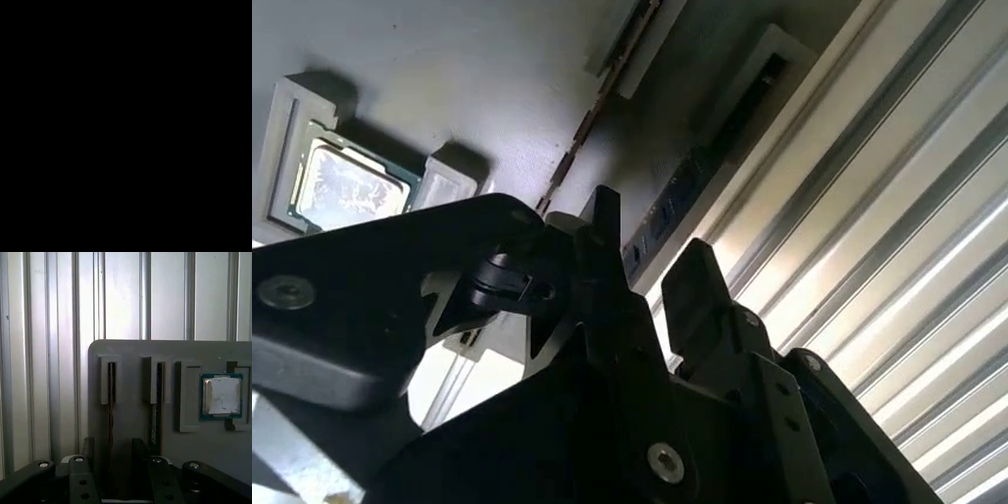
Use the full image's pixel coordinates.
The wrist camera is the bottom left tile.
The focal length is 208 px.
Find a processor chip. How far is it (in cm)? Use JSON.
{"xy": [220, 396], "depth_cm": 16.4}
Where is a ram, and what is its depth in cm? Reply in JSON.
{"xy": [110, 394], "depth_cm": 15.0}
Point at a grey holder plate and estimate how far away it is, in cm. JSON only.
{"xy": [135, 362], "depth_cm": 16.8}
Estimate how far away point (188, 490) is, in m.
0.104
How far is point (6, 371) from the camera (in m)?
0.172
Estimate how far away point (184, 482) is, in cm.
10.8
